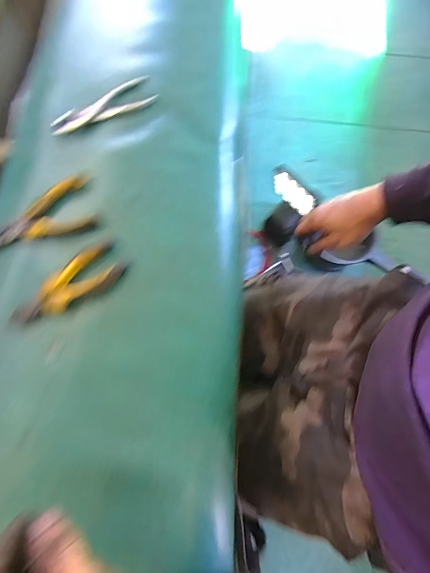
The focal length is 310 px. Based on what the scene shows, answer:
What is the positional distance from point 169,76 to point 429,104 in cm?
88.3

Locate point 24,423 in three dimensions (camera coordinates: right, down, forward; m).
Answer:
(-0.206, 0.148, 0.339)

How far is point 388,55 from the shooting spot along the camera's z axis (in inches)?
40.22

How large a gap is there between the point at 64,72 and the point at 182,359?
50.8 cm

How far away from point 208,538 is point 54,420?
206 mm

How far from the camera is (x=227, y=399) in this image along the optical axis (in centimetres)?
38.1

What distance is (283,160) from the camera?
2.955ft

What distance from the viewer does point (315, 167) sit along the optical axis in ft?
2.957

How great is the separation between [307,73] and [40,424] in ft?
3.728

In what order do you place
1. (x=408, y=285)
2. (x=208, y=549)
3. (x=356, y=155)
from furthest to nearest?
(x=356, y=155) → (x=408, y=285) → (x=208, y=549)

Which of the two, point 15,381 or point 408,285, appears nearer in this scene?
point 15,381

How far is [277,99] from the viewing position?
3.128 ft

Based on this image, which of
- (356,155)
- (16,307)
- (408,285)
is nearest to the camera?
(16,307)

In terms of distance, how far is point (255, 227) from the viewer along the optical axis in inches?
32.62

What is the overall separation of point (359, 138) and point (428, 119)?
218 mm

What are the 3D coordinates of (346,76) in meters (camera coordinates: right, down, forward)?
(0.414, -0.665, 0.993)

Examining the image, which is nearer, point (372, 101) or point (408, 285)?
point (408, 285)

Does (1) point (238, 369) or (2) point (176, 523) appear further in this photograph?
(1) point (238, 369)

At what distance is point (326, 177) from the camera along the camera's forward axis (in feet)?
2.918

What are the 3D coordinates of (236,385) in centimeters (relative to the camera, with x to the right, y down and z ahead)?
(2.7, 12.2, 39.0)

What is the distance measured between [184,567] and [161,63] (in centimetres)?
66.7

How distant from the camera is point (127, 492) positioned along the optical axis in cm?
32.4

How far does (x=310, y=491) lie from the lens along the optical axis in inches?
15.89
